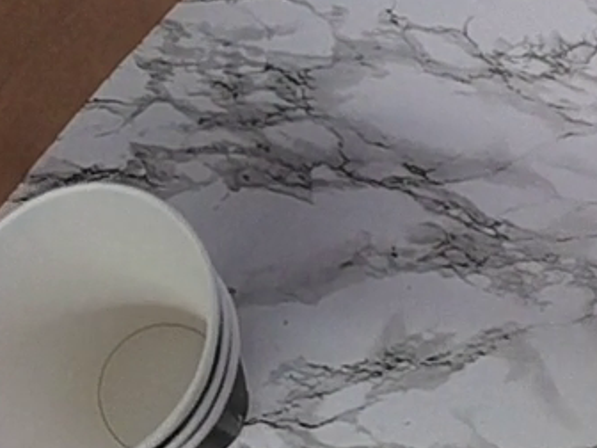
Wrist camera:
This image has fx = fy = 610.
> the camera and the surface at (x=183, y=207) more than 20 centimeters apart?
yep
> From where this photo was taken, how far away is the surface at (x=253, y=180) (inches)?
It's 13.6 inches away.
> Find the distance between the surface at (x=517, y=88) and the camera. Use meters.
Its depth is about 0.359 meters.
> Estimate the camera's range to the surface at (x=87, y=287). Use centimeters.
Depth: 22.3 centimeters.
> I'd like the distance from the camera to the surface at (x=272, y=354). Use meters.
0.301 meters from the camera.
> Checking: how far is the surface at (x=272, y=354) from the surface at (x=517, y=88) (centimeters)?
Roughly 21.9 centimeters.
